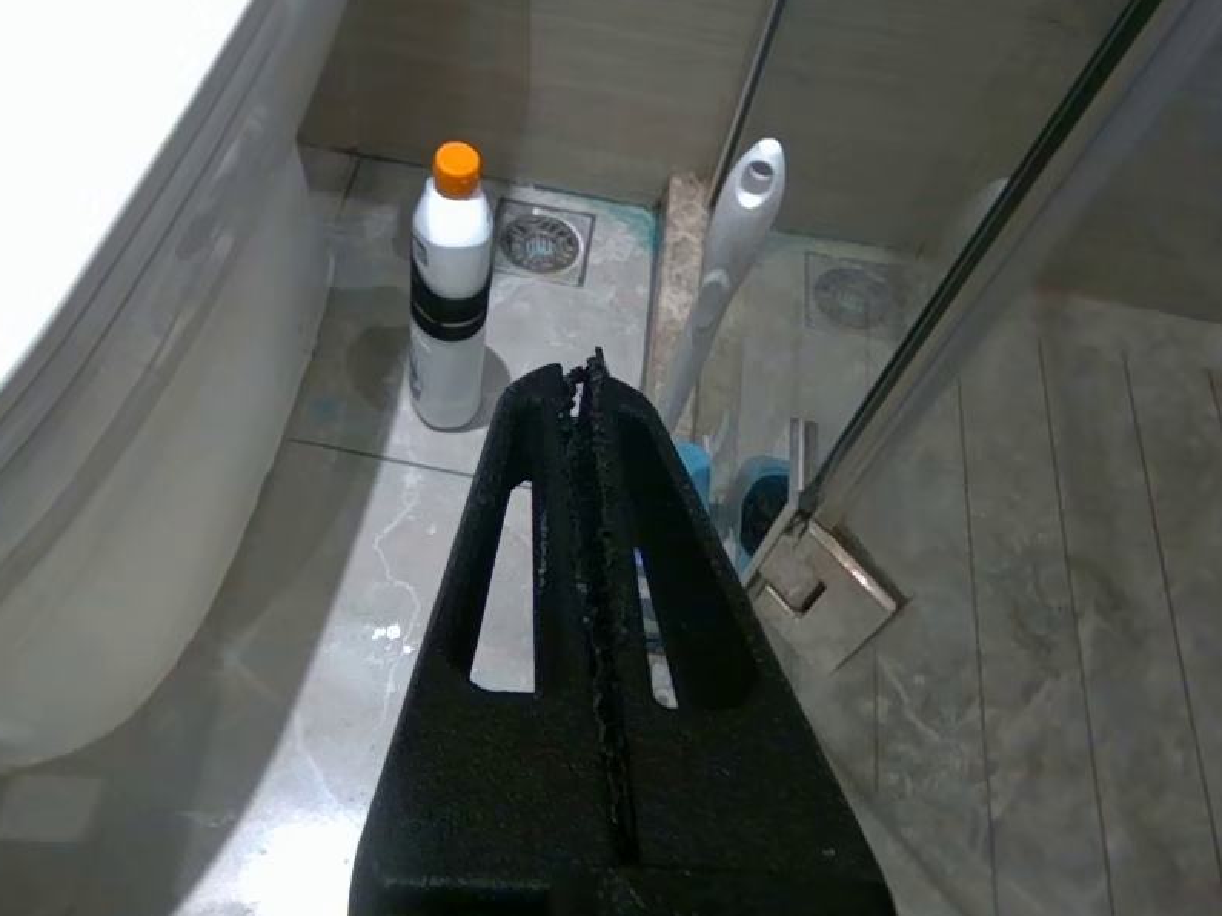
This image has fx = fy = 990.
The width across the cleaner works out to 57 millimeters.
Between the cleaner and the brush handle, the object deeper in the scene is the cleaner.
